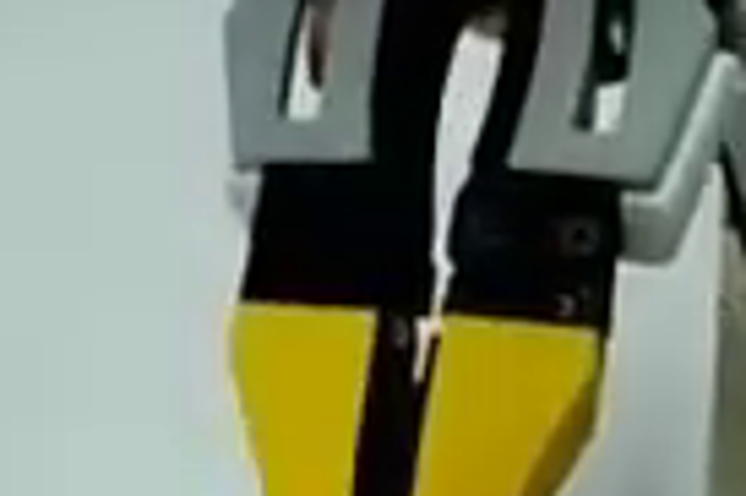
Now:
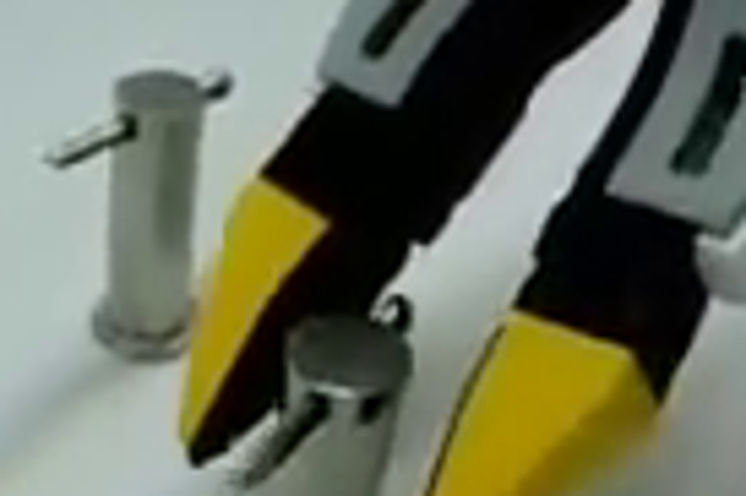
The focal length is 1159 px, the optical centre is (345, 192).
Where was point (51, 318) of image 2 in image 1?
out of view
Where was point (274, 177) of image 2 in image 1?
moved
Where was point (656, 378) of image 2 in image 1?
moved
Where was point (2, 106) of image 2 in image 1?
out of view
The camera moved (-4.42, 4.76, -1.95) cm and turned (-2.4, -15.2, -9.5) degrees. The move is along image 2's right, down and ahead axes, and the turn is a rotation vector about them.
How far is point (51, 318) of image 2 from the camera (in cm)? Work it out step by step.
Match in image 1: out of view, so can't triangulate
Depth by eye ≈ 27.0 cm
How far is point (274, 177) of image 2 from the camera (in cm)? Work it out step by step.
Match in image 1: it moved, so can't triangulate
Depth by eye ≈ 20.3 cm
